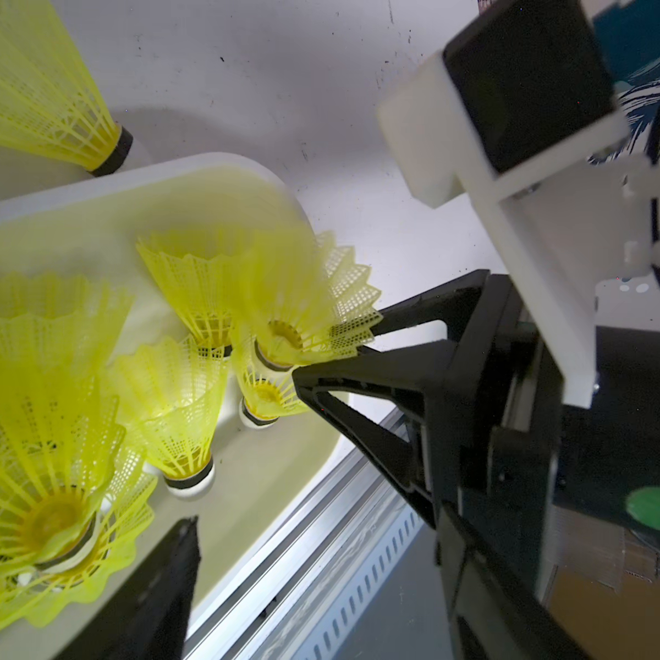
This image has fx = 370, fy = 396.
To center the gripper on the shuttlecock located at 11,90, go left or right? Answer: left
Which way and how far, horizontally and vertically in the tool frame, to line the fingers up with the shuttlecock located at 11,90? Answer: left 0.108 metres, then up 0.098 metres
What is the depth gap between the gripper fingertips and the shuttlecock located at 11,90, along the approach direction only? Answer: about 0.086 metres
